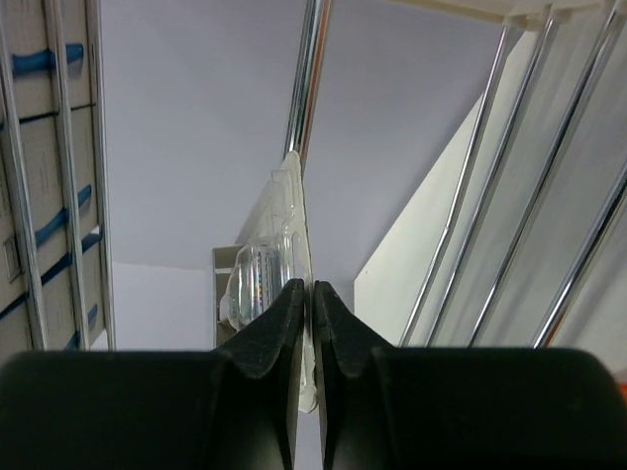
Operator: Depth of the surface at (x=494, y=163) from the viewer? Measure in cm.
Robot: 32.3
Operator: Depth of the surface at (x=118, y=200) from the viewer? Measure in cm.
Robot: 61.5
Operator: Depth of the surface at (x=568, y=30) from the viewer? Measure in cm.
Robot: 26.8
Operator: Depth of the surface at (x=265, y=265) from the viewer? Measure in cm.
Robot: 18.0
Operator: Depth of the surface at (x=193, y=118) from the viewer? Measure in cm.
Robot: 46.6
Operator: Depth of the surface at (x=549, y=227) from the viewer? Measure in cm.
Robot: 27.1
